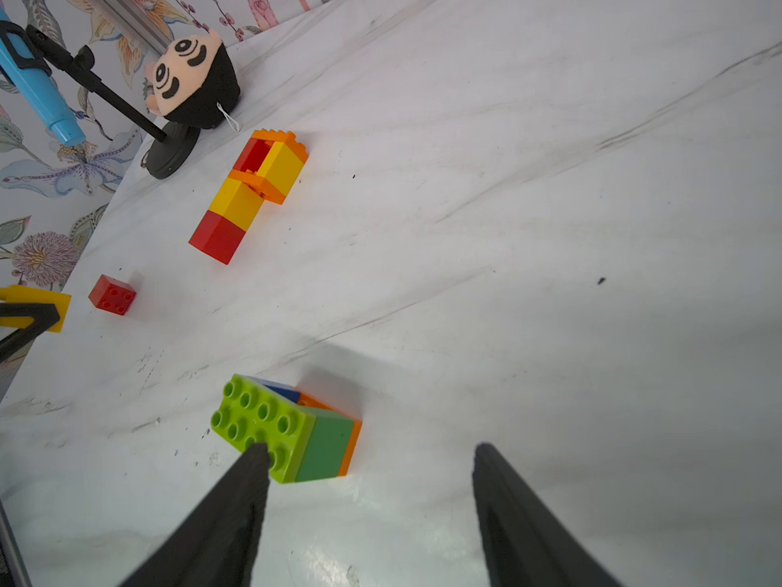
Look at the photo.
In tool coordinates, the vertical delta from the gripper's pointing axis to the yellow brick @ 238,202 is 0.5 centimeters up.
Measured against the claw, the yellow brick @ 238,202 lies left.
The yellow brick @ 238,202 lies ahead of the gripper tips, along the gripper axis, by 27.0 centimeters.
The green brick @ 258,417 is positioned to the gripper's left.
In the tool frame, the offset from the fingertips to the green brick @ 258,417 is 6.0 centimeters left, 4.9 centimeters down and 6.2 centimeters forward.
